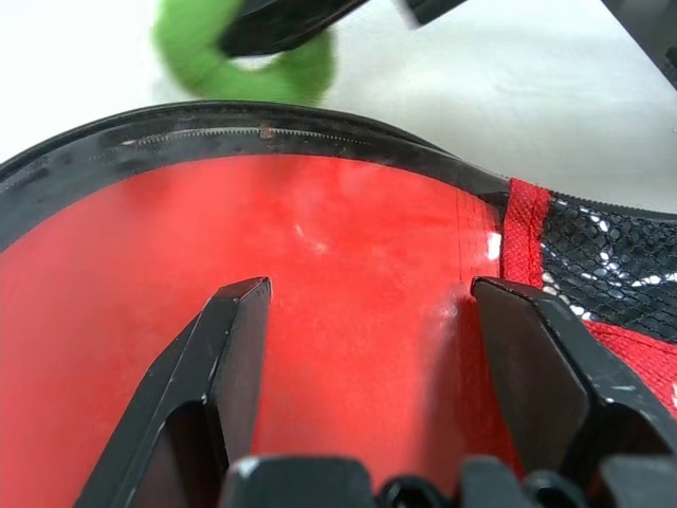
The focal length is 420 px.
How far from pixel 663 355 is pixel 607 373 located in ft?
0.171

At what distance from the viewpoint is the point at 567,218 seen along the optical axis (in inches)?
4.58

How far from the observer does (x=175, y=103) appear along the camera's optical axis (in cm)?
14.7

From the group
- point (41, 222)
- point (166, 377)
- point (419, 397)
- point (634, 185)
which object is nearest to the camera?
point (166, 377)

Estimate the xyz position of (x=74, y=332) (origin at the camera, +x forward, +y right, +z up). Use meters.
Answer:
(0.103, -0.066, -0.019)

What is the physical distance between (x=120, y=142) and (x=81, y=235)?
3.8 centimetres

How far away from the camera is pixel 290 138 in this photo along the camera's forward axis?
5.85 inches

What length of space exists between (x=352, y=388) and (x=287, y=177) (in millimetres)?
74

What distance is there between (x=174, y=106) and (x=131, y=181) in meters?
0.032

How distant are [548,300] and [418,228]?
5.4cm

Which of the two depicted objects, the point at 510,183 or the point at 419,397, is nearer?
the point at 419,397

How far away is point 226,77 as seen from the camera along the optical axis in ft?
0.530

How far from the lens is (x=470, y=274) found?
0.117 meters

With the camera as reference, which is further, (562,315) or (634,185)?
(634,185)

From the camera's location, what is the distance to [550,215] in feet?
0.388

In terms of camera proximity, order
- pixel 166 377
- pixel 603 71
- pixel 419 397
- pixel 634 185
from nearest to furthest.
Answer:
pixel 166 377 → pixel 419 397 → pixel 634 185 → pixel 603 71

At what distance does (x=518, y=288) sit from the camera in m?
0.091

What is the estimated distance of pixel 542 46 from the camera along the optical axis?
24.3cm

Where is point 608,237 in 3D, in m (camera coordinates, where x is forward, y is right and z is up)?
(0.115, 0.075, 0.005)

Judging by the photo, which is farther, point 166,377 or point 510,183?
point 510,183

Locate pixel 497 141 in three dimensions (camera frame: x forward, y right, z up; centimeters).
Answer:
(18.1, 6.9, 5.0)

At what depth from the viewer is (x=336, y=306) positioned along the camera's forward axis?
0.112 m

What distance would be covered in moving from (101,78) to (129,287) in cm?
15.1
